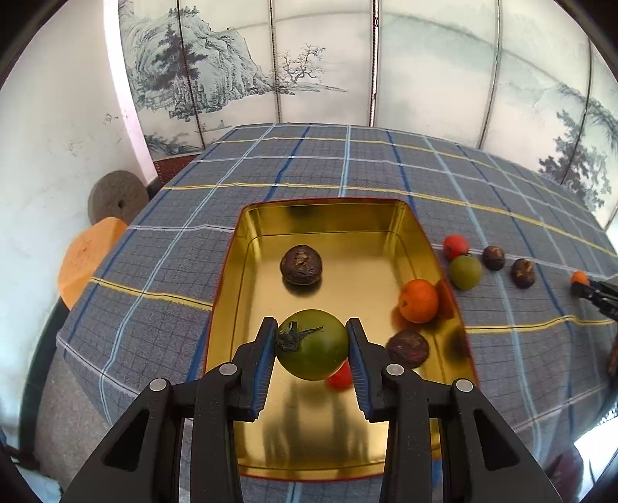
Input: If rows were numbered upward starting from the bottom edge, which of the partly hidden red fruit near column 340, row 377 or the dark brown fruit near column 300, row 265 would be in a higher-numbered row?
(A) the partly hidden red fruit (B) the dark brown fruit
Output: B
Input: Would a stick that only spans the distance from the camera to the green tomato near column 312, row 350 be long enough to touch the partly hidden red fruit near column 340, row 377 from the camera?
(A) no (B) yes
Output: A
